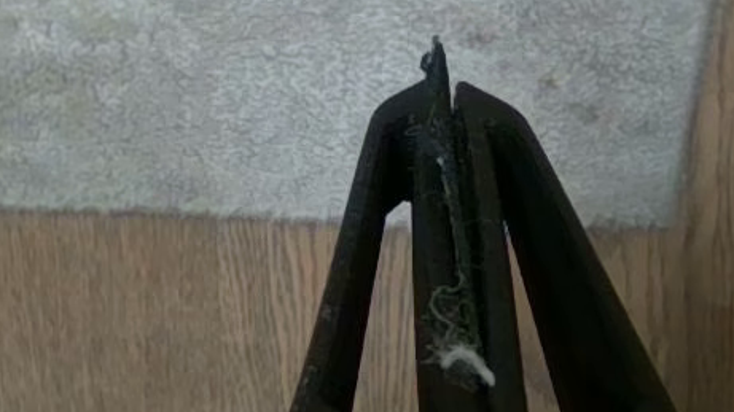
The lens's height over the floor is 47.8 centimetres.
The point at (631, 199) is 1.6 centimetres above the floor.
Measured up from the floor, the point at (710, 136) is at 0.0 centimetres.
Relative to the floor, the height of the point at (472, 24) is 1.6 centimetres.
